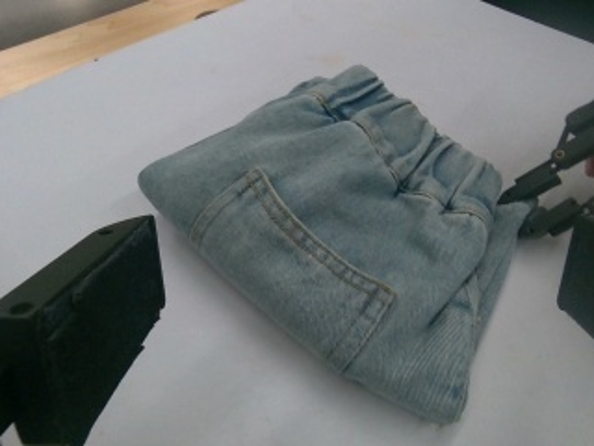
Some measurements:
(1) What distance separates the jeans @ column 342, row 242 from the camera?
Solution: The depth of the jeans @ column 342, row 242 is 20.2 cm.
